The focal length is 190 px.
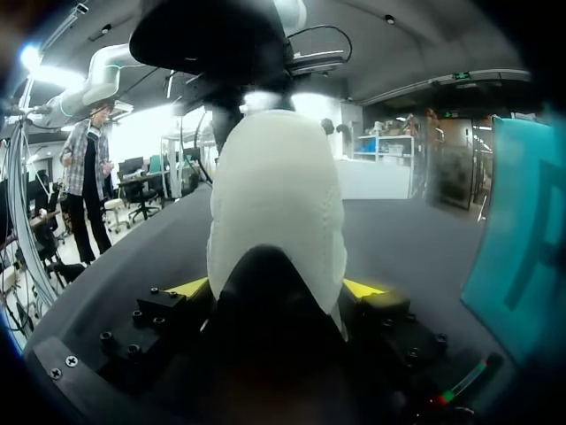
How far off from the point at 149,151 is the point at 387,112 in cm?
619.2

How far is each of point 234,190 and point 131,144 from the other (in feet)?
17.152

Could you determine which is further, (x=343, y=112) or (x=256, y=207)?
(x=343, y=112)

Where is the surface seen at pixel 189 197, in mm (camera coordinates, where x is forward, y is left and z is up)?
(508, 256, 50)

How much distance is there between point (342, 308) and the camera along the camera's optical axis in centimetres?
9.1

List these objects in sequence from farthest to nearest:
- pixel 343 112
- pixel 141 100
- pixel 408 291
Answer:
pixel 343 112, pixel 141 100, pixel 408 291

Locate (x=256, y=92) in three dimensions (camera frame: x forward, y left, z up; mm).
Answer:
(103, 13, 80)

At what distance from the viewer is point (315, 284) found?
7.7 cm

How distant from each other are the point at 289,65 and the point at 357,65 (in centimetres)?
459.7

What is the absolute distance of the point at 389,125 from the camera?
9.942 ft

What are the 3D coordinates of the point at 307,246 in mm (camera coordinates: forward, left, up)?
(74, -12, -13)

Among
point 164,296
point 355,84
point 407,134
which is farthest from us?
point 355,84

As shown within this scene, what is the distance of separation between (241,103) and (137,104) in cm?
510.4

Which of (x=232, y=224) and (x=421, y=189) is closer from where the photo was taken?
(x=232, y=224)

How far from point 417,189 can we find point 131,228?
4912mm

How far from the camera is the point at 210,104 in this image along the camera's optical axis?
0.369ft

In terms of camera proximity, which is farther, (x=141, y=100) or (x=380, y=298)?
(x=141, y=100)

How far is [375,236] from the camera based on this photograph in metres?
0.235

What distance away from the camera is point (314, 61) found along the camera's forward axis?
0.277 feet

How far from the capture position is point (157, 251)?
0.199 m

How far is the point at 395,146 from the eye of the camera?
2.973 metres

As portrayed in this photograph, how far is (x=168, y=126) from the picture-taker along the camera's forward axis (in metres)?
1.647

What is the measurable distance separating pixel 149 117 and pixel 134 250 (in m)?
4.821
